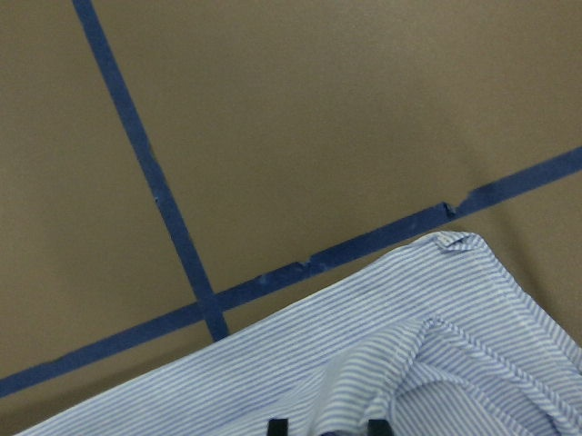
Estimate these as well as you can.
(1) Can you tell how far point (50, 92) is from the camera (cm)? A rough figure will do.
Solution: About 22 cm.
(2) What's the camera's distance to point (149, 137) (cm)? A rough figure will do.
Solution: About 21 cm.
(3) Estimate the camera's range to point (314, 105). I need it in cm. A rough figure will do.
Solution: About 20 cm.
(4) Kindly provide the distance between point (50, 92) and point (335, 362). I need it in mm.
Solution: About 198 mm.
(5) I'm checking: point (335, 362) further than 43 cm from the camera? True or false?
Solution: False.
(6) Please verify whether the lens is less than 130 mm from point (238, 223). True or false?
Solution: False.
